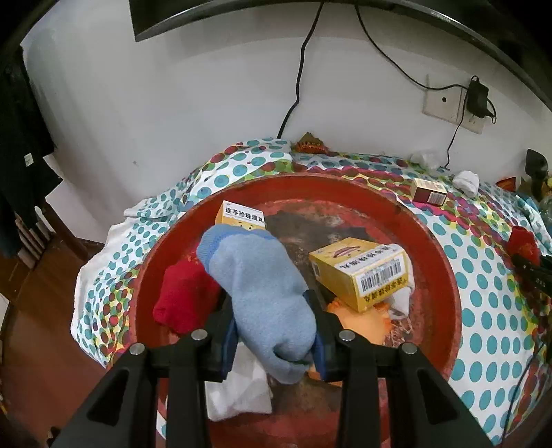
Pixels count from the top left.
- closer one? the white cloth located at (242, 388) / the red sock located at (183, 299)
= white cloth
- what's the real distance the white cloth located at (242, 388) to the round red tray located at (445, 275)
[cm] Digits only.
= 20.6
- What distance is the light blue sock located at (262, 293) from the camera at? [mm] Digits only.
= 92
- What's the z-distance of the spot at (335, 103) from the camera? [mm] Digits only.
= 322
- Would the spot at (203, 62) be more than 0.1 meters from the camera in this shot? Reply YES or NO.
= YES
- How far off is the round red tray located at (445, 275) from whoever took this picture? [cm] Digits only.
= 15.7
